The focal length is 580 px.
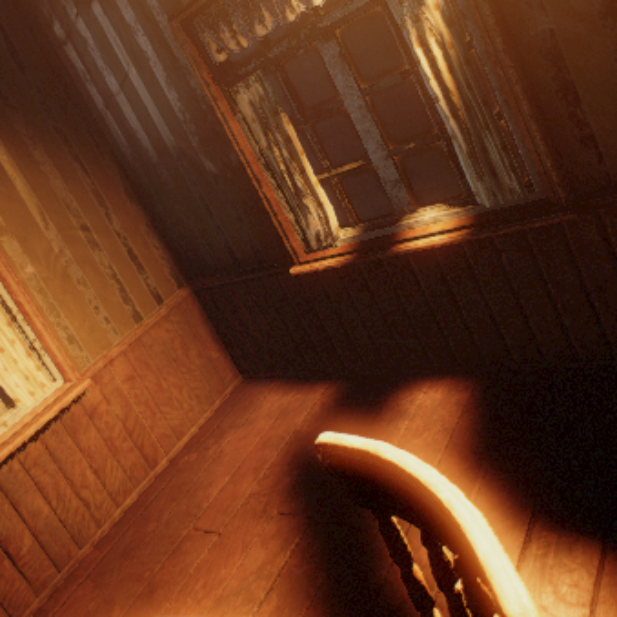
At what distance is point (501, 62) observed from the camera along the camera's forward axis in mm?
2337

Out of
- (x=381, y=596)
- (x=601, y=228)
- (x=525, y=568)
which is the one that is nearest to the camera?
(x=525, y=568)

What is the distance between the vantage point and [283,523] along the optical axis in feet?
9.91

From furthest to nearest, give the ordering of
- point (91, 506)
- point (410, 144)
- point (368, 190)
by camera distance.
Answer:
point (368, 190), point (91, 506), point (410, 144)

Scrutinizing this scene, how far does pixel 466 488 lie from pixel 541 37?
1888 millimetres

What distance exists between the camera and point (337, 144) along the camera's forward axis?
12.7m

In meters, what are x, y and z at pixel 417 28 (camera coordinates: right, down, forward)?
(0.47, -1.21, 2.44)

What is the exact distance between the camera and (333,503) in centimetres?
299

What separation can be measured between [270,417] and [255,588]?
1300 millimetres

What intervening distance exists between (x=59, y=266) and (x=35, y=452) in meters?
1.11

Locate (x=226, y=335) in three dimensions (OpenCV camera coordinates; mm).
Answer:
(-632, 187, 4397)

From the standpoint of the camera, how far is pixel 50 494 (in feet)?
11.0

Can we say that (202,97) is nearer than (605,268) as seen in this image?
No

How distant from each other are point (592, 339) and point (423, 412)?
35.2 inches

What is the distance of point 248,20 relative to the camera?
2769 mm

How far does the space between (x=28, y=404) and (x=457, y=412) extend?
235 cm

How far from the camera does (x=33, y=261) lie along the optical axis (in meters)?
3.42

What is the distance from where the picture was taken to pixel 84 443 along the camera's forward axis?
11.7ft

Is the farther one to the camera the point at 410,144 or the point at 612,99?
the point at 410,144

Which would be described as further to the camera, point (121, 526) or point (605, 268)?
point (121, 526)

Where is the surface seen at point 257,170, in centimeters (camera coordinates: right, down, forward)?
(-30, -81, 329)

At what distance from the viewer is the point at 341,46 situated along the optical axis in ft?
8.93

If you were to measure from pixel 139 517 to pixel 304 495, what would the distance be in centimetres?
115
